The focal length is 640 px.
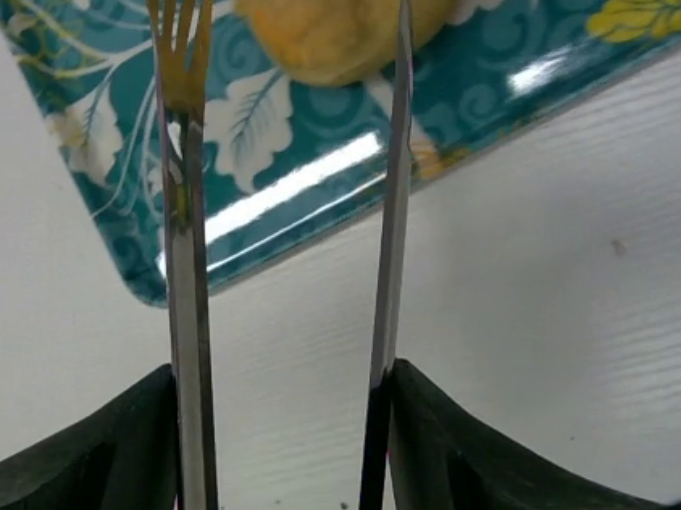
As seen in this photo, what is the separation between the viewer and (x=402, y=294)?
259 mm

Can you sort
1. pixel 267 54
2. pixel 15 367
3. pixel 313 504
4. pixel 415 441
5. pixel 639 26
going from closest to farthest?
pixel 415 441 → pixel 639 26 → pixel 267 54 → pixel 313 504 → pixel 15 367

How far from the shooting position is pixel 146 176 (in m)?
0.289

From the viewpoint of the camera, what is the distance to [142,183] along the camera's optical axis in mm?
290

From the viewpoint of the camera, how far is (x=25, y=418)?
335mm

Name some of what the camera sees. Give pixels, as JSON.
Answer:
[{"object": "ring-shaped bread", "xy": [355, 5]}]

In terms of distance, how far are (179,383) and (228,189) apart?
0.158m

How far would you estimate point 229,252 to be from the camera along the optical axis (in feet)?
0.920

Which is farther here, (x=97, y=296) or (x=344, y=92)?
(x=97, y=296)

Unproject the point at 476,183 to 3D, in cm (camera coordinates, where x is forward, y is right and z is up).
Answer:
(24.5, 5.1, 2.7)

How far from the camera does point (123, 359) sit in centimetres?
30.8

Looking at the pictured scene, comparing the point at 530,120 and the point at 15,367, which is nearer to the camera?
the point at 530,120

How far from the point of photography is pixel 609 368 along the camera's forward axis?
23.8 cm

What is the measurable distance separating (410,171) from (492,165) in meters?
0.030

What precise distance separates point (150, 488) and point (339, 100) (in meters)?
0.184

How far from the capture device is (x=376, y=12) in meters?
0.207

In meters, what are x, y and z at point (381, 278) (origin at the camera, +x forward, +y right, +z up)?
(0.256, 0.016, -0.010)

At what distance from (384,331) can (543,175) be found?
0.084 meters
